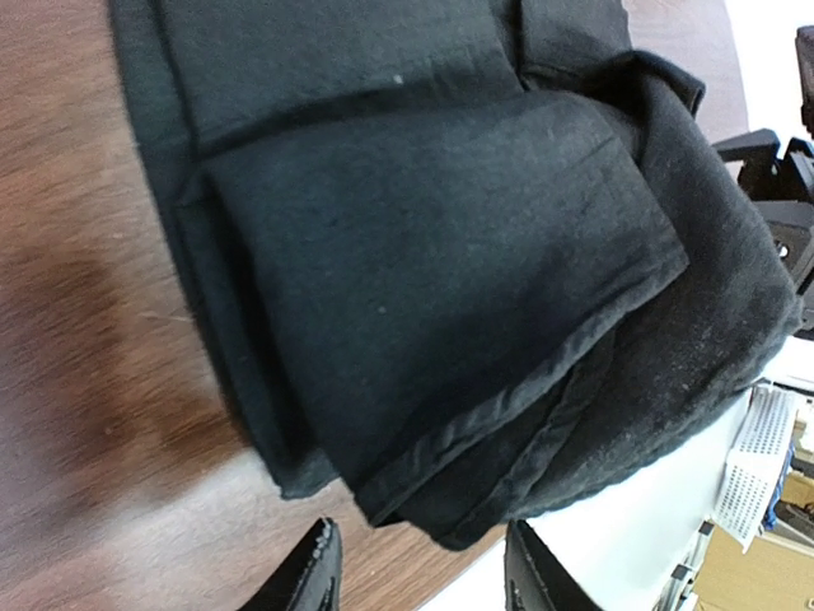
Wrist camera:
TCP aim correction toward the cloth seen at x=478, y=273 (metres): right 0.012 / up 0.058
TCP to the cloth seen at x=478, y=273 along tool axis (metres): 0.025
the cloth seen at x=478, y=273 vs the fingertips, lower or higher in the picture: higher
